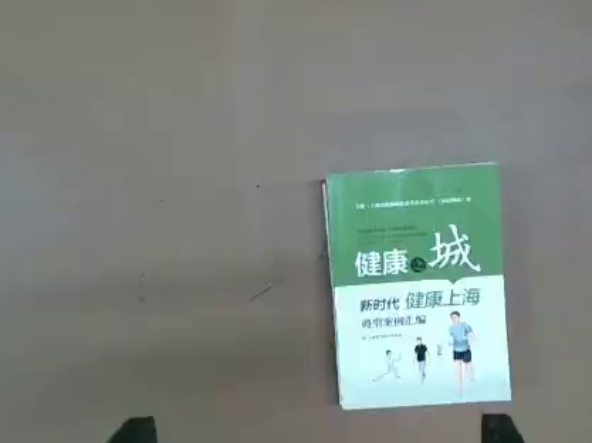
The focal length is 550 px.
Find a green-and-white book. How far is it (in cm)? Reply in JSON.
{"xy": [418, 288], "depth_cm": 55.5}
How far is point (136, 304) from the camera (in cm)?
59.0
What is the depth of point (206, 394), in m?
0.595
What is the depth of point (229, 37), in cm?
58.2
